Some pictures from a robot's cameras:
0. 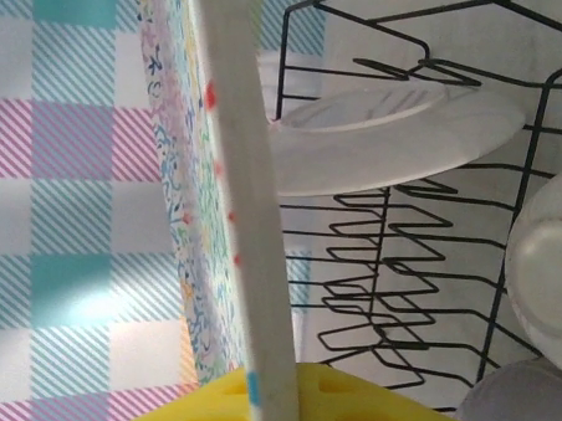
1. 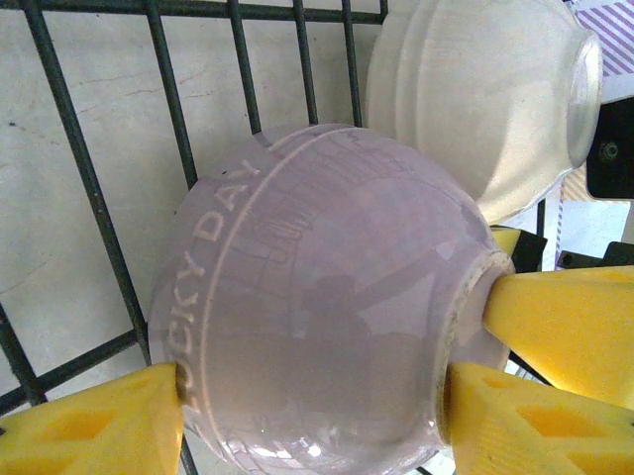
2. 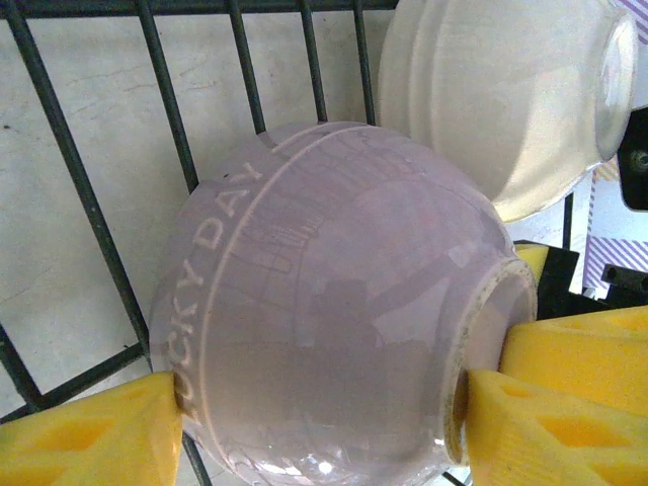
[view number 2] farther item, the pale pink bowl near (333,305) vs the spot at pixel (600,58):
the spot at pixel (600,58)
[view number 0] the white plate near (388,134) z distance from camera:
0.268 m
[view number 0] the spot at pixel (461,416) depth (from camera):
0.266 m
